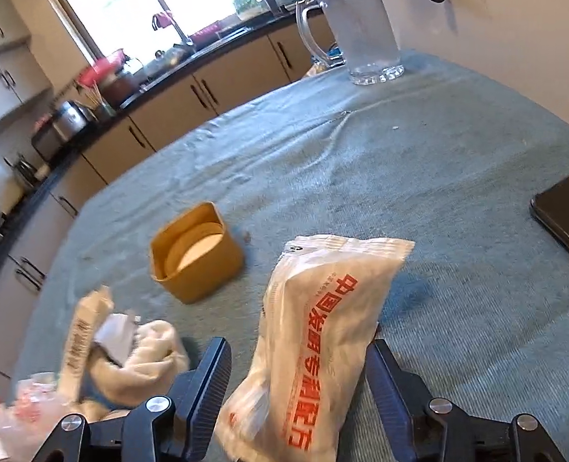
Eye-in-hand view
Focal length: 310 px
How far away from the viewer does point x=106, y=98 sit, in millimeters? Roughly is fine. Number only.

1389

Estimate the camera's range to point x=279, y=300. I need it in millimeters. Roughly is fine. Number only.

126

Estimate depth: point x=461, y=304. I need it in millimeters. Roughly is fine. Number only.

131

How far apart are point x=238, y=163 and point x=46, y=194 in real space, point to point, in millimeters? Roughly is fine. Number only.

1230

How far is point x=238, y=163 from me, looking through this camera, in millimeters? Roughly is fine. Number only.

337

Checking: how far is point x=436, y=421 from my camera right now, in millimeters? Roughly is fine. Number only.

62

checking depth order, point x=46, y=194 or point x=491, y=377 nearer the camera?

point x=491, y=377

need distance point x=436, y=421 to point x=491, y=377
I need it in millimeters. Roughly is fine. Number only.

65

